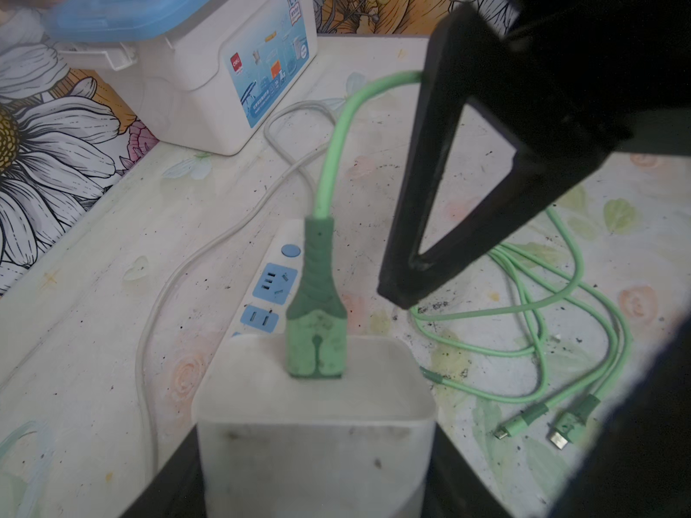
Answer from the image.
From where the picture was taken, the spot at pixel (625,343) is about 22.9 centimeters away.
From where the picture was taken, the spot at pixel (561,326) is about 24.6 centimeters away.
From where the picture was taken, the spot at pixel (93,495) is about 22.9 centimeters away.
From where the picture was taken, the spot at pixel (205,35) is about 28.8 centimeters away.
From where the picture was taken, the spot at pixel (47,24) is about 30.0 centimeters away.
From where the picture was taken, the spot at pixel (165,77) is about 30.0 centimeters away.
